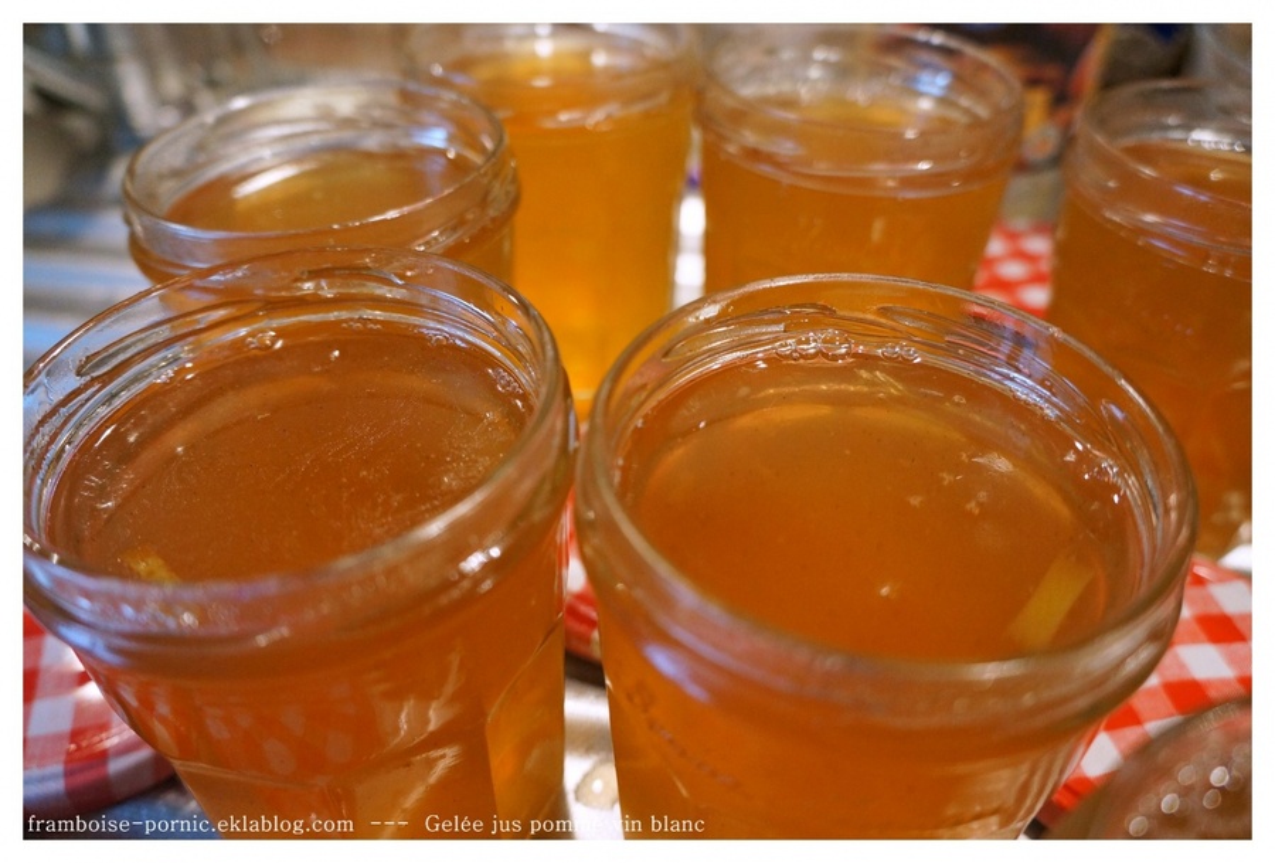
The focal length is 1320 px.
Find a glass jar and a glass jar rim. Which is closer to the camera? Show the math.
Glass jar: pixel (869, 559), depth ≈ 17.4 cm
Glass jar rim: pixel (857, 661), depth ≈ 14.7 cm
Depths: 14.7 < 17.4
Closer: glass jar rim
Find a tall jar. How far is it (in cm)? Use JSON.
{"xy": [316, 539], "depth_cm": 17.5}
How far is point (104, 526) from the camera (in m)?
0.181
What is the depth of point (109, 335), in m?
0.197
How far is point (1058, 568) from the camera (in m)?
0.175
